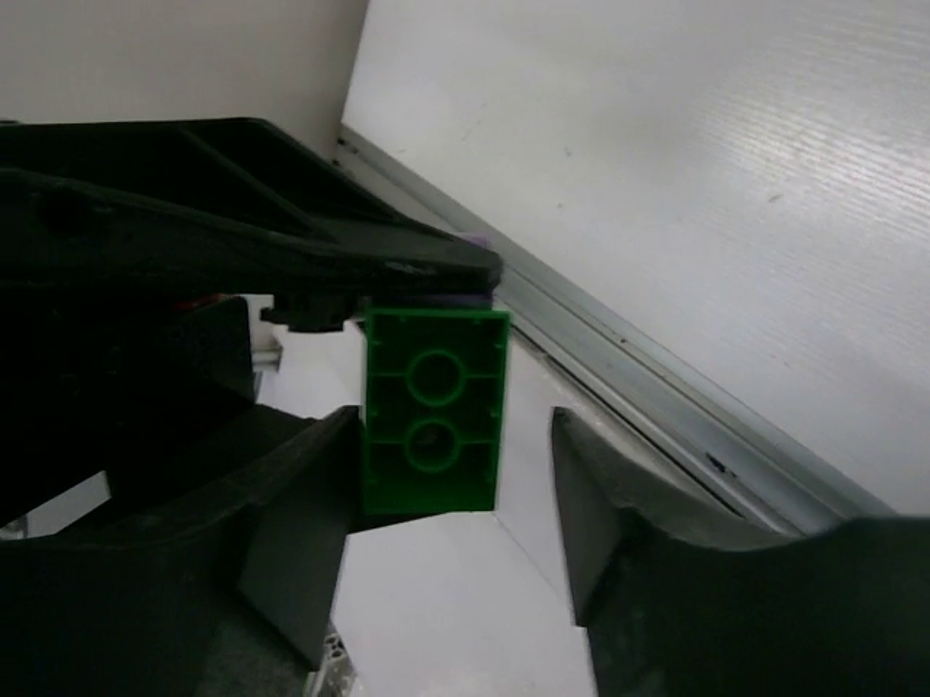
Measured end to end, the green brick is approximately 4.6 cm.
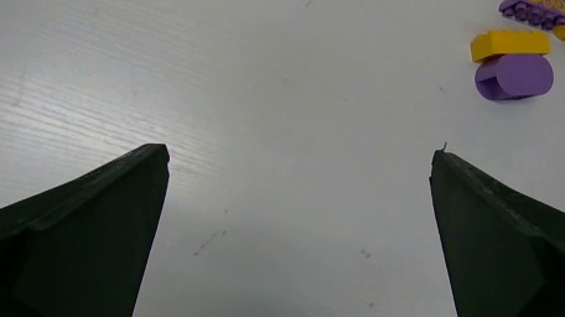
Measured end to end, the purple rounded brick at [509, 76] is approximately 7.0 cm.
